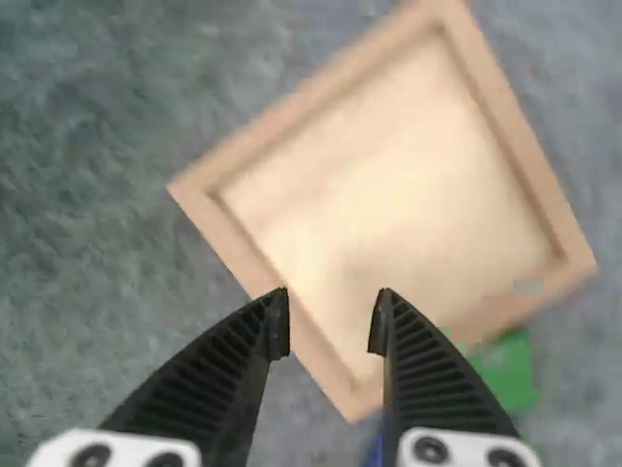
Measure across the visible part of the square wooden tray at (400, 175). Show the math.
True size ≈ 13.3 cm
Edges: (304, 82), (493, 335)
Apparent size = √((493 − 304)² + (335 − 82)²) = 316 px
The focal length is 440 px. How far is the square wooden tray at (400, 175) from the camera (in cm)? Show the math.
Depth = focal length × true size ÷ apparent size = 440 × 13.3 ÷ 316 = 18.5 cm
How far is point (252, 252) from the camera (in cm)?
17.4
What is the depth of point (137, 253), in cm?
18.0
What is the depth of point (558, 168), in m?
0.186
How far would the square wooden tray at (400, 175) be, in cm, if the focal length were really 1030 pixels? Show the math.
Depth = focal length × true size ÷ apparent size = 1030 × 13.3 ÷ 316 = 43.4 cm
